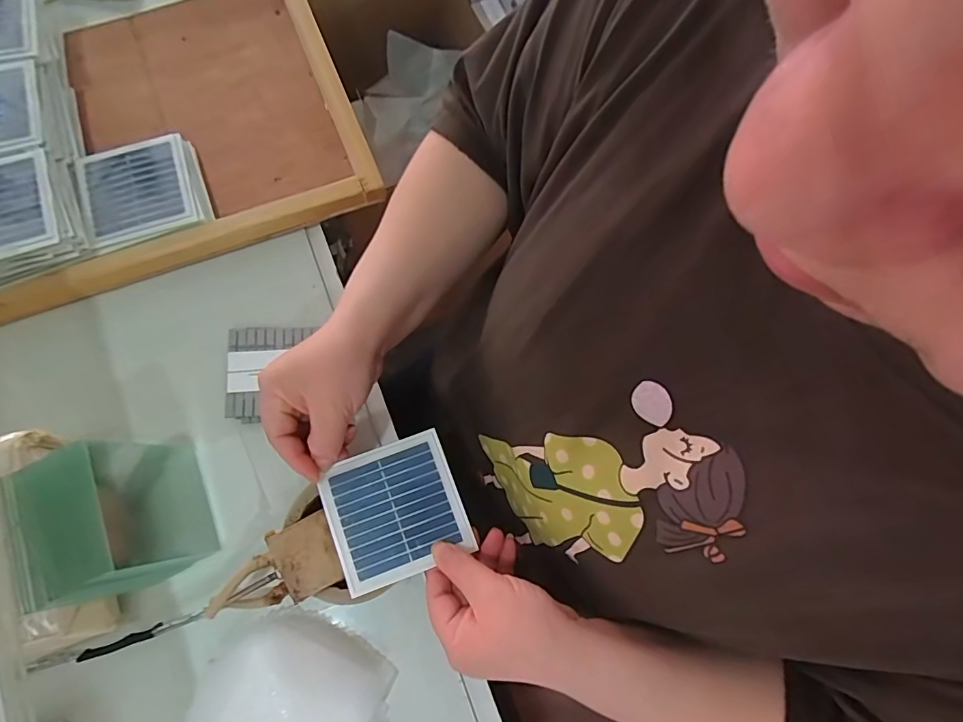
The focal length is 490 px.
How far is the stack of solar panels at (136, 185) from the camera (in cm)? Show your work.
Opposite edges: (82, 208), (202, 176)
Actual size ≈ 11.2 cm
Apparent size = √((202 - 82)² + (208 - 176)²) = 124 px
Depth = focal length × actual size / apparent size = 490 × 11.2 / 124 = 44.3 cm
